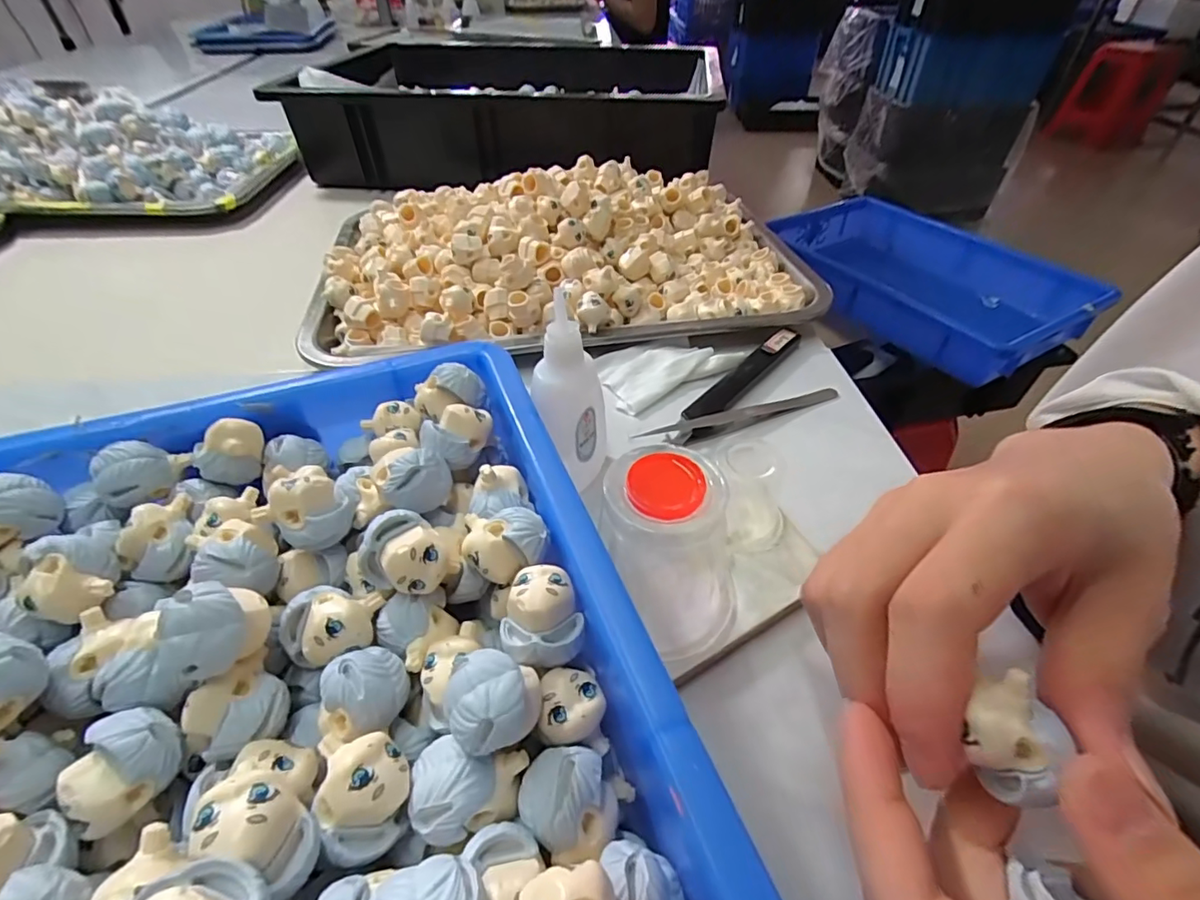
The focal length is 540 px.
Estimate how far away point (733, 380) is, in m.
0.31
